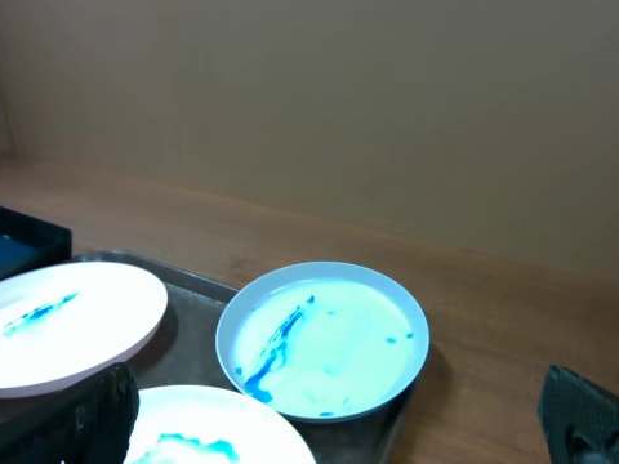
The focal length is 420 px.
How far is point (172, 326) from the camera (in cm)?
39.9
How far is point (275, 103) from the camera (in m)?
0.639
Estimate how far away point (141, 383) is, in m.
0.333
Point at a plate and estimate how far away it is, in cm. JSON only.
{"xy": [324, 329], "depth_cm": 38.7}
